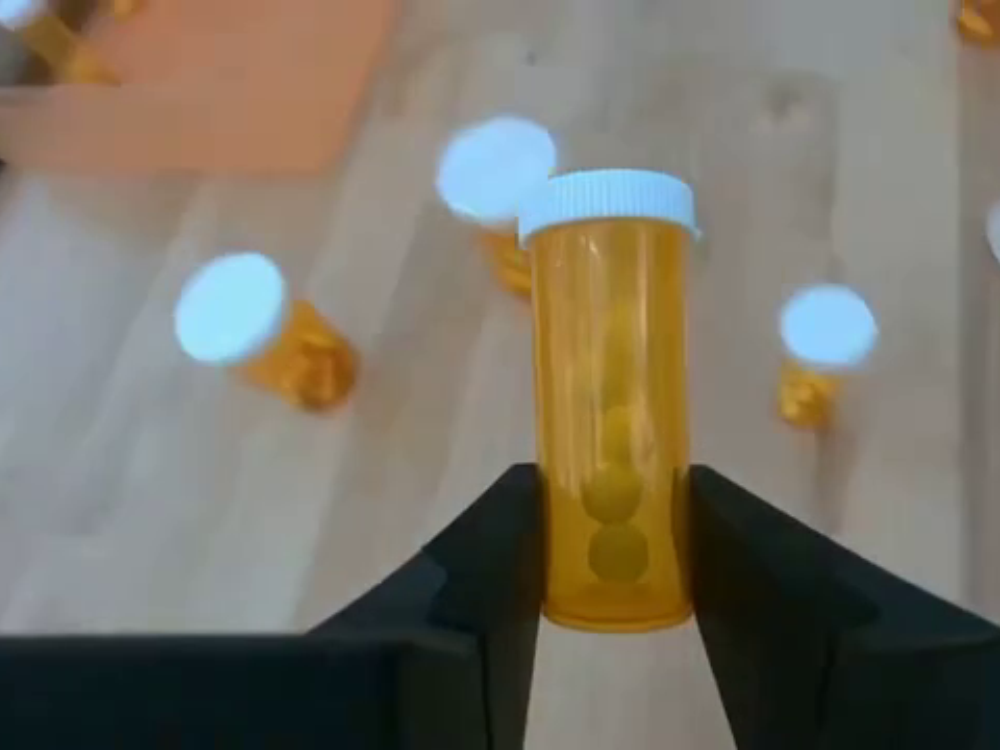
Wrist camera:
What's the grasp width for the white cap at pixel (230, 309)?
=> 44mm
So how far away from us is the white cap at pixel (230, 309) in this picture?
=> 243mm
